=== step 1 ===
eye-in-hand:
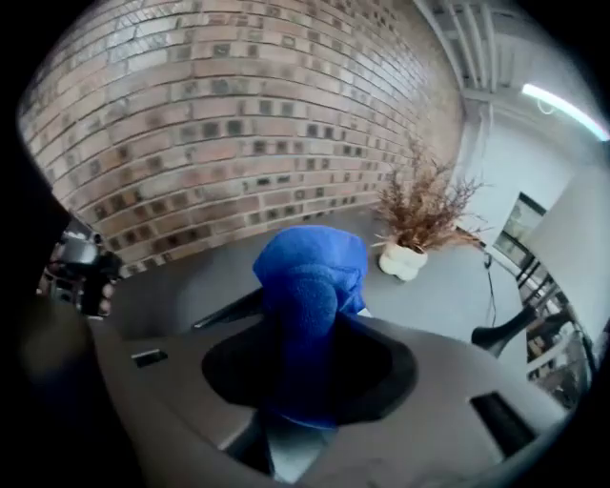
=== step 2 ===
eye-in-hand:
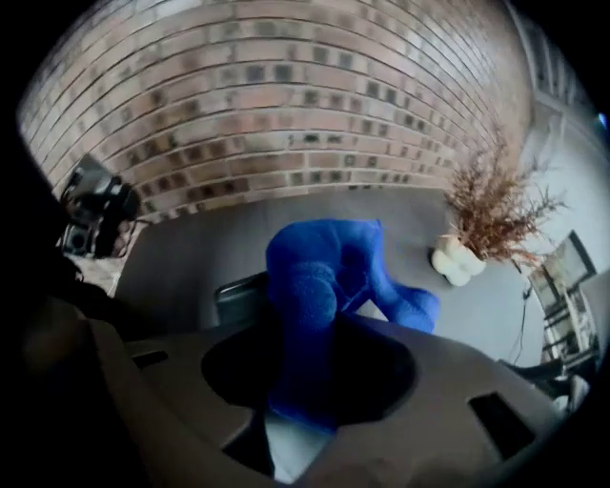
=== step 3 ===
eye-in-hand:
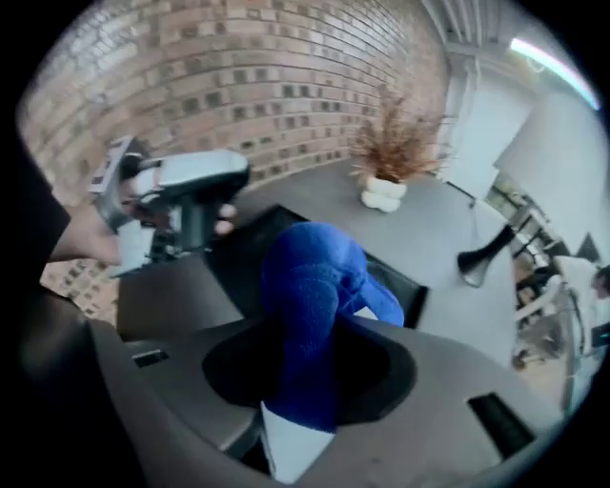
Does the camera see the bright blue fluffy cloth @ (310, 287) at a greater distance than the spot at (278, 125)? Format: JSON {"estimate": false}
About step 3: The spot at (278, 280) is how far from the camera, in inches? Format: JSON {"estimate_in": 4.1}
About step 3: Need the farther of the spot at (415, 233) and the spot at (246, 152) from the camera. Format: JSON {"estimate": "spot at (246, 152)"}
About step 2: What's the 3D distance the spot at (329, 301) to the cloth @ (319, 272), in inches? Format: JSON {"estimate_in": 0.8}
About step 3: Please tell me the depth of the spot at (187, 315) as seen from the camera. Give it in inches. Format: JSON {"estimate_in": 7.3}
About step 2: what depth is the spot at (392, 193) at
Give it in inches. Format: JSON {"estimate_in": 16.8}
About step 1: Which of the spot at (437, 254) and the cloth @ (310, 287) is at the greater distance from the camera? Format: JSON {"estimate": "spot at (437, 254)"}
